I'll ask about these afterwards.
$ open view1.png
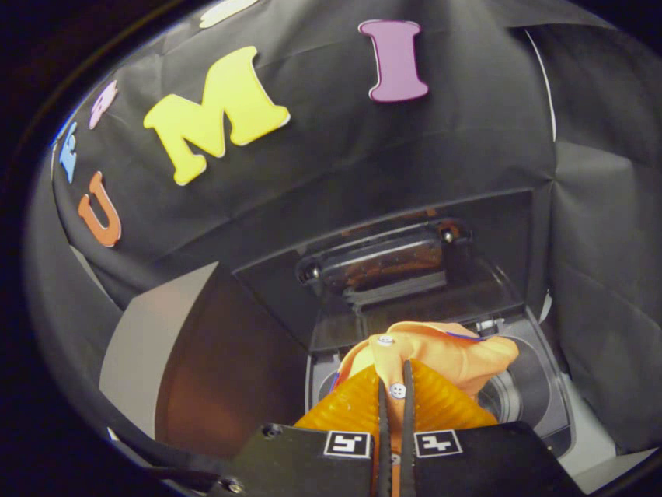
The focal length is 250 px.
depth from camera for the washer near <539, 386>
Approximately 18.9 centimetres

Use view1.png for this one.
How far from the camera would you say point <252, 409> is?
Approximately 27.9 centimetres

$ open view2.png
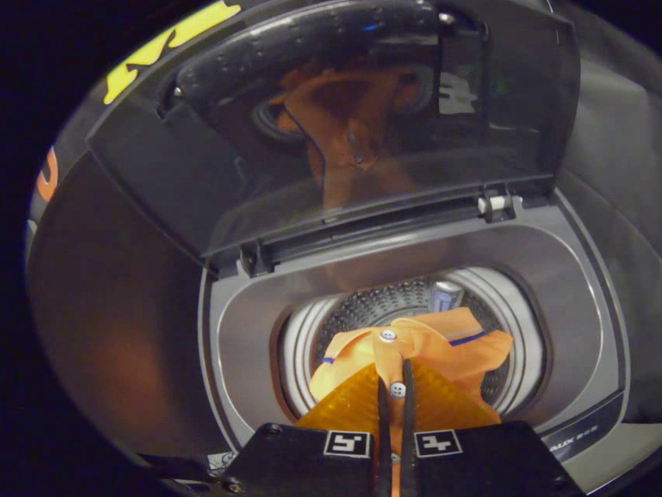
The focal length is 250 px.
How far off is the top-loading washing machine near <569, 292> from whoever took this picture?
Approximately 12.6 centimetres

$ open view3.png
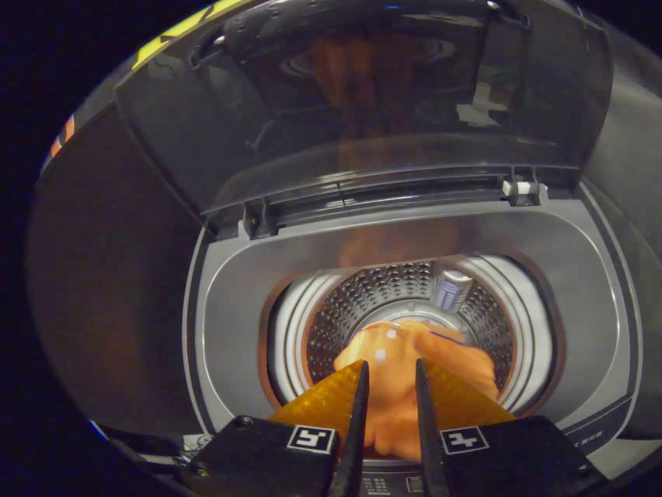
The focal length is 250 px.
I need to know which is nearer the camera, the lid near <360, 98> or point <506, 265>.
The lid near <360, 98>

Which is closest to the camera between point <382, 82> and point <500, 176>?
Point <382, 82>

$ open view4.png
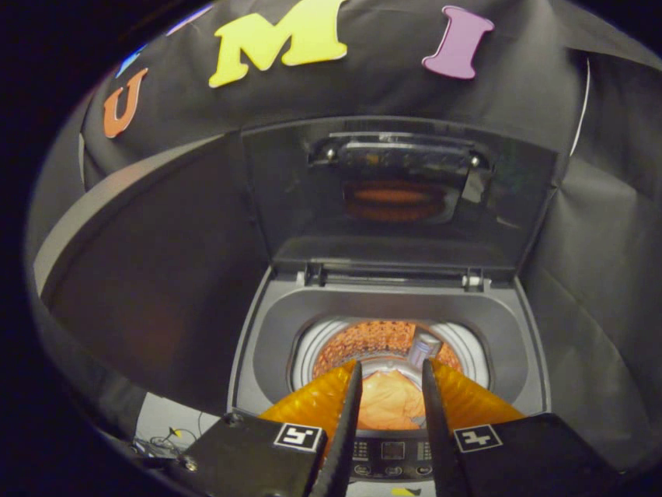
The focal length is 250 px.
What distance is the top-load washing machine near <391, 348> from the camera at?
Approximately 32.2 centimetres

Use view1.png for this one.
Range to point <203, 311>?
Approximately 30.1 centimetres

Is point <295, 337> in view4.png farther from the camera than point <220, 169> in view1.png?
No

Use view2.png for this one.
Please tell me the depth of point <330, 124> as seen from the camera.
Approximately 14.2 centimetres

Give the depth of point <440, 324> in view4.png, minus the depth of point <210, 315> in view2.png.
8.9 centimetres

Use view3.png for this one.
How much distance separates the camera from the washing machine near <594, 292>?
Approximately 10.3 centimetres

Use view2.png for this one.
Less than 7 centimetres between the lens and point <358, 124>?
No

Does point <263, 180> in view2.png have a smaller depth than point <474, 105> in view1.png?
Yes

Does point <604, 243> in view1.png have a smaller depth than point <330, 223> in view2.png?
No

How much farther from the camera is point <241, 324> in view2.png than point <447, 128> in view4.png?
4.2 centimetres

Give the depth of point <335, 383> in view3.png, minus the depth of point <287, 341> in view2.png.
-14.6 centimetres

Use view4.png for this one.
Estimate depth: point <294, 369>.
Approximately 31.1 centimetres

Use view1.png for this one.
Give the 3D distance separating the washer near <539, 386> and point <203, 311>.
Approximately 46.8 centimetres

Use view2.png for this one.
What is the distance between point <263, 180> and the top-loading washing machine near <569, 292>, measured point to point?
Approximately 26.0 centimetres

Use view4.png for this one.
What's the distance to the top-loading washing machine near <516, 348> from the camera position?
Approximately 21.5 centimetres

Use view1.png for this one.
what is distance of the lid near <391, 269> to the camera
Approximately 25.8 centimetres

